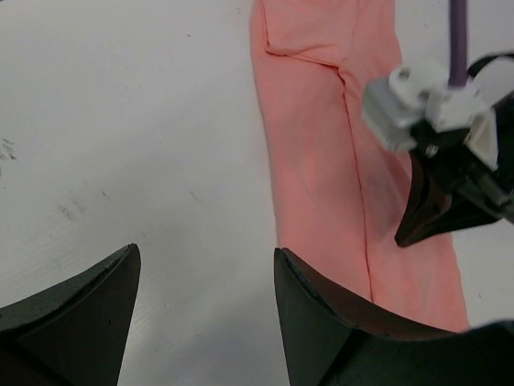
Laterally, the pink cloth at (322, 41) lies away from the gripper tips by 0.13 metres to the right.
Looking down the gripper's axis, the fingertips are behind the pink cloth by 0.37 metres.
